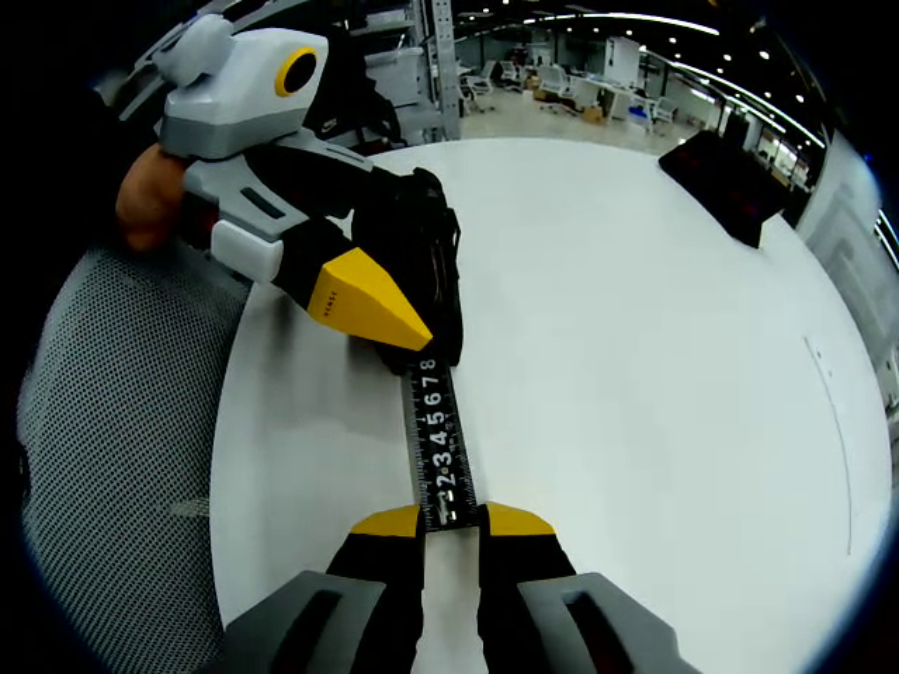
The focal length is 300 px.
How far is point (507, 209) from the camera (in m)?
0.241
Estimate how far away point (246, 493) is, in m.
0.131
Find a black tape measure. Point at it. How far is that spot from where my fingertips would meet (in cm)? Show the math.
Where the fingertips would meet: at (461, 493), depth ≈ 12.5 cm
Black tape measure: at (447, 501), depth ≈ 10.8 cm
Forward = object depth − fingertip depth = 10.8 − 12.5 = -1.7 cm
Right of the fingertips ≈ -0.6 cm
Down from the fingertips ≈ -0.5 cm
Straight-line distance = √(forward² + right² + down²) = √((-1.7)² + (-0.6)² + (-0.5)²) = 1.9 cm
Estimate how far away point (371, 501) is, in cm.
13.1
